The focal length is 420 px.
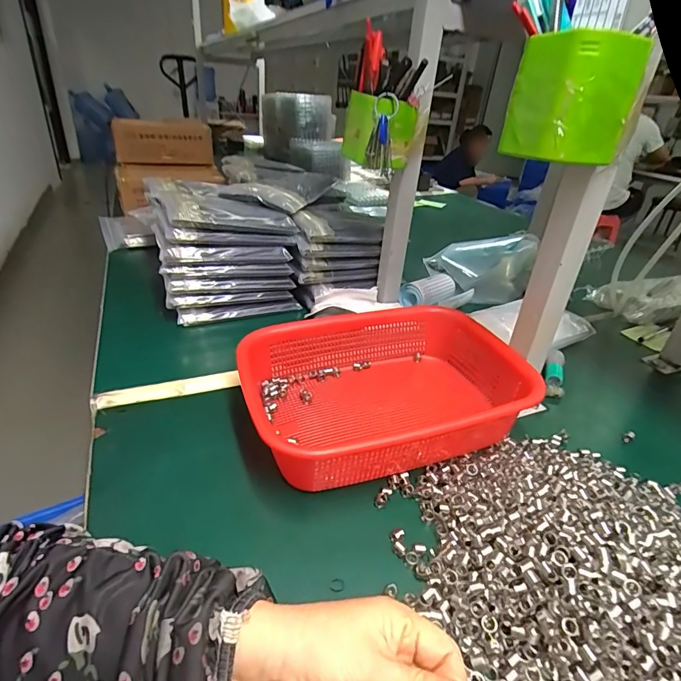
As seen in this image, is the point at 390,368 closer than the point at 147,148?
Yes

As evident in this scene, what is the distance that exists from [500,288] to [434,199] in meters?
0.894

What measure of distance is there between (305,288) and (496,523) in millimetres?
464

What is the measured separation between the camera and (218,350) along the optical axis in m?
0.694

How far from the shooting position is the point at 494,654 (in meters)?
0.274

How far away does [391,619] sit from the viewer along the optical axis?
235 mm

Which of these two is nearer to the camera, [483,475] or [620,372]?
[483,475]

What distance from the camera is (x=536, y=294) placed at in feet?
1.412

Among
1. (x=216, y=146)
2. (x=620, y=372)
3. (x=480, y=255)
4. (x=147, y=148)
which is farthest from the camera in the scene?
(x=216, y=146)

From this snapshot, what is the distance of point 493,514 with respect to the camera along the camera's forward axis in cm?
34.6

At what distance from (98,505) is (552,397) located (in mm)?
509

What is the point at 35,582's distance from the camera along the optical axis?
23.6 centimetres

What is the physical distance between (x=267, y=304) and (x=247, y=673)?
1.721 ft

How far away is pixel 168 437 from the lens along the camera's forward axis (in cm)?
43.3

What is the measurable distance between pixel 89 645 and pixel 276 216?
1.878ft

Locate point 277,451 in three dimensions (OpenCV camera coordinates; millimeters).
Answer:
(-50, 89, 339)

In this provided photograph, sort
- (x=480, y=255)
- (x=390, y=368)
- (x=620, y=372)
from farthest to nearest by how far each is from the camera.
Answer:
(x=480, y=255), (x=620, y=372), (x=390, y=368)

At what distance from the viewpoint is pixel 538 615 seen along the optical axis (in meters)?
0.284

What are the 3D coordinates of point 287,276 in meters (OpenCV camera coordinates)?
(-0.085, -0.103, 0.676)

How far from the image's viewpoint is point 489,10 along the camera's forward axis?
1.875ft

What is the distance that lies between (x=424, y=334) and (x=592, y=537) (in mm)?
294

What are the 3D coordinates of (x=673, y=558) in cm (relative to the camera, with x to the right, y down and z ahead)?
(24.8, 16.2, 31.5)
